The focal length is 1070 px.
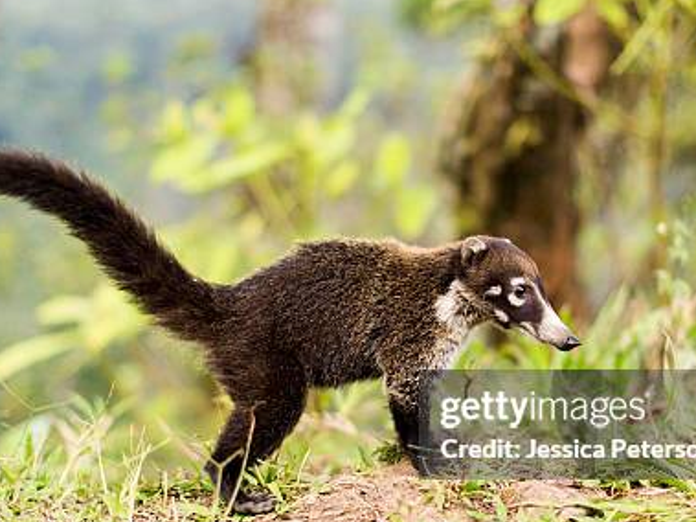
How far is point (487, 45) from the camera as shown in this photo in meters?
6.10

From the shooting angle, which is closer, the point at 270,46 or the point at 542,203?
the point at 542,203

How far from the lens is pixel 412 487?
335 cm

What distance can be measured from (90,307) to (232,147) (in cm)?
119

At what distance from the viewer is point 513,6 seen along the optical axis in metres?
5.68

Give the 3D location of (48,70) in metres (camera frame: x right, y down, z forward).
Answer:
(-2.73, -1.73, 9.71)

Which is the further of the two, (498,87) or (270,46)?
(270,46)

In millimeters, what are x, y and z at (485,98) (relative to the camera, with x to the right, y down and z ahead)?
(790, -932, 6188)

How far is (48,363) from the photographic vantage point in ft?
31.9

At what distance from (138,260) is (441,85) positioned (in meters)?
8.03

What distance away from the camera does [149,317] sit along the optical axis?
3.69 meters

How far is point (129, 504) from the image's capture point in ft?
10.5

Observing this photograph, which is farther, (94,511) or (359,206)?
(359,206)

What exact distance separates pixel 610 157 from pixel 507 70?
7.50 ft

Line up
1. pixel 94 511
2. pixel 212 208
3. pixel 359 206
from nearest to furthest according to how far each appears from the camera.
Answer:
pixel 94 511
pixel 212 208
pixel 359 206

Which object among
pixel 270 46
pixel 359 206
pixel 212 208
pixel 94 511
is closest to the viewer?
pixel 94 511

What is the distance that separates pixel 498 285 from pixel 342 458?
39.1 inches

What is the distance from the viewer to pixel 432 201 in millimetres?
6189

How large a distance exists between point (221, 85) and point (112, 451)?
3422 mm

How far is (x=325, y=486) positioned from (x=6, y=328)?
657cm

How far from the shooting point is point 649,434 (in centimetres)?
362

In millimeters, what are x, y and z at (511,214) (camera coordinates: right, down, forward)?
(939, -268, 6176)

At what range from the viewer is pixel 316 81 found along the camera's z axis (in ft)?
23.9
